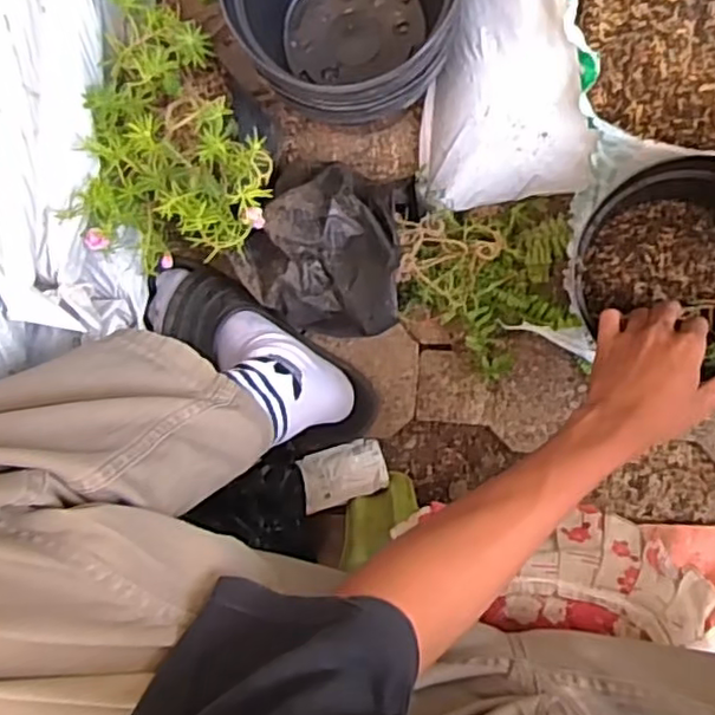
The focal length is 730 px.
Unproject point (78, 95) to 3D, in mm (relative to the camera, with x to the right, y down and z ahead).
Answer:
(-222, -208, 581)

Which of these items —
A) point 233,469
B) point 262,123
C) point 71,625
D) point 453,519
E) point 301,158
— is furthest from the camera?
point 301,158

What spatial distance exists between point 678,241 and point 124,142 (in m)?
0.47

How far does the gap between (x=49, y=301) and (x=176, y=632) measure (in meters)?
0.29

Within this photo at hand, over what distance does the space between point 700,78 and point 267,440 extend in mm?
442

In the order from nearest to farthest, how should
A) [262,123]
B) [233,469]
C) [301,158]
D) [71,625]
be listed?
[71,625], [233,469], [262,123], [301,158]

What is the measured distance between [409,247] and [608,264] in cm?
17.8

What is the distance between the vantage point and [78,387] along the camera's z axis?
48.8 cm

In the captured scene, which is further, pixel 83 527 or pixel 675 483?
pixel 675 483

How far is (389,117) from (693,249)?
0.30 m

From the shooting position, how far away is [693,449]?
0.72 m

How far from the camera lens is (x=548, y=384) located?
726 millimetres

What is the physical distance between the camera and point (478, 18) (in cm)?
63.1

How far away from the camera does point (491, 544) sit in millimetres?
444

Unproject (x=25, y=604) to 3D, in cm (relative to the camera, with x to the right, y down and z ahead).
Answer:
(-15.9, 11.8, 33.9)

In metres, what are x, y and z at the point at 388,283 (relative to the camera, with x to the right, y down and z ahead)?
(0.025, -0.061, 0.603)

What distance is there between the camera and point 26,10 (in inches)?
20.64

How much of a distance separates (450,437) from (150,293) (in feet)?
1.11

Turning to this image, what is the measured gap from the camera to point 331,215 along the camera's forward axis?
0.62 metres

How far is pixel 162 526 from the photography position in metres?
0.42

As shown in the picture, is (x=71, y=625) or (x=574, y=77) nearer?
(x=71, y=625)

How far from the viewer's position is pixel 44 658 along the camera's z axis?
0.34 m

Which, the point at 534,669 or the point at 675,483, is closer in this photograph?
the point at 534,669
